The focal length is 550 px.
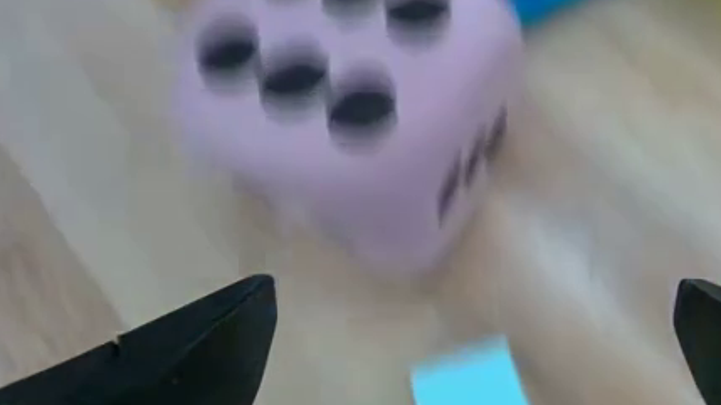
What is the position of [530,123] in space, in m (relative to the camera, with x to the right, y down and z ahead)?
(0.065, -0.030, 0.204)

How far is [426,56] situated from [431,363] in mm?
104

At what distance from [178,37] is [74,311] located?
122 mm

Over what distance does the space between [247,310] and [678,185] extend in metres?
0.16

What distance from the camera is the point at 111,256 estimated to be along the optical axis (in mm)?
225

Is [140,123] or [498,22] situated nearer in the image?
[498,22]

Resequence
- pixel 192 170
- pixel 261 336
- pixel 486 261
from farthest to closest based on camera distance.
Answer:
pixel 192 170 > pixel 486 261 > pixel 261 336

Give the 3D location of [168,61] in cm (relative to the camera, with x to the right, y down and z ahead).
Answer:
(-8.3, -6.2, 25.1)

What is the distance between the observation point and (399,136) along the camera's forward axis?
130 millimetres

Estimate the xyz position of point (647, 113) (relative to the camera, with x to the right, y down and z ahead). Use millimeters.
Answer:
(108, -34, 195)

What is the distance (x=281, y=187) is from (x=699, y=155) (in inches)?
5.93

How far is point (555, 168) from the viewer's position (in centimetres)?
19.6

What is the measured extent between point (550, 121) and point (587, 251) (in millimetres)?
52

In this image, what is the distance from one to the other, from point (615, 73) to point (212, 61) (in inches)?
5.82

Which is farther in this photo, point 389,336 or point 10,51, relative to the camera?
point 10,51

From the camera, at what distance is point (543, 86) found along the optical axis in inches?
8.17

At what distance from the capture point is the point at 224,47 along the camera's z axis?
152mm

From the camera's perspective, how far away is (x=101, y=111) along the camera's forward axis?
0.25 metres

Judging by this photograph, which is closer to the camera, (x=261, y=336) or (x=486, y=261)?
(x=261, y=336)

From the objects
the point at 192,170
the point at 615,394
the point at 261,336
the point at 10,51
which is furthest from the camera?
the point at 10,51

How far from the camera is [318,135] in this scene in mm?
133

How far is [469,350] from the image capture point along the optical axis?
182 mm

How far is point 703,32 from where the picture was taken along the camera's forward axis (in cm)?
19.9
